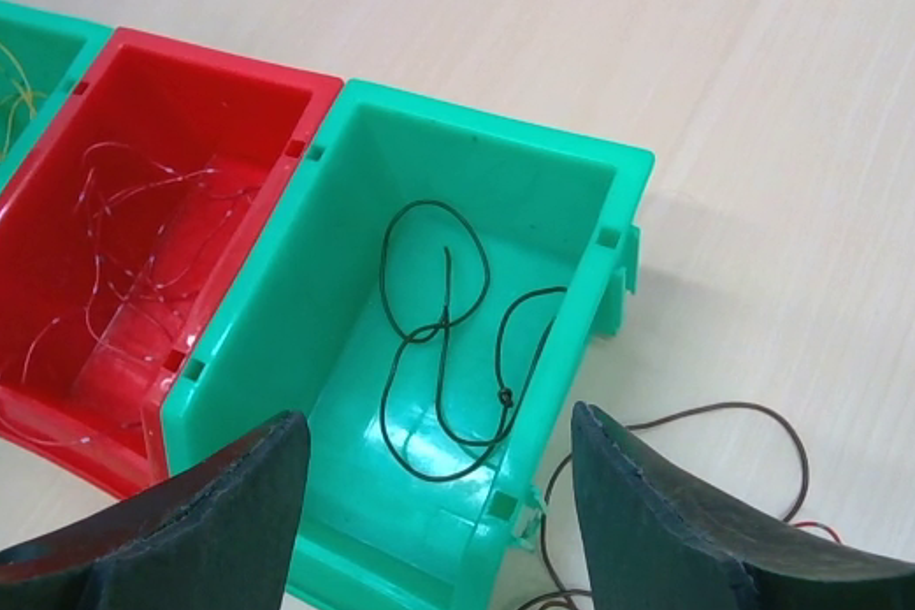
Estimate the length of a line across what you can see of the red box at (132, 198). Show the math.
Physical span ≈ 17.9 cm
Edges: (23, 443), (201, 47)
Span in the image = sqrt((201 - 23)^2 + (443 - 47)^2) = 434 px
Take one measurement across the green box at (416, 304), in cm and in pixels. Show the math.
Physical span ≈ 17.9 cm
Edges: (294, 592), (497, 117)
Span in the image = sqrt((497 - 294)^2 + (592 - 117)^2) = 517 px
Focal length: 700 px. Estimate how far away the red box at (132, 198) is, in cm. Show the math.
Depth = focal length * physical span / span in the image = 700 * 17.9 / 434 = 28.9 cm
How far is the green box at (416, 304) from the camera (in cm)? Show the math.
Depth = focal length * physical span / span in the image = 700 * 17.9 / 517 = 24.2 cm
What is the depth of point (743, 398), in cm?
26.9
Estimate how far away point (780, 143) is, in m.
0.307
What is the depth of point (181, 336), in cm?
23.4
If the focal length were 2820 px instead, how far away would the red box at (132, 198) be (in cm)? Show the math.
Depth = focal length * physical span / span in the image = 2820 * 17.9 / 434 = 116.3 cm
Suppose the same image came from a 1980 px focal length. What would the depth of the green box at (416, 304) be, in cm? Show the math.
Depth = focal length * physical span / span in the image = 1980 * 17.9 / 517 = 68.6 cm
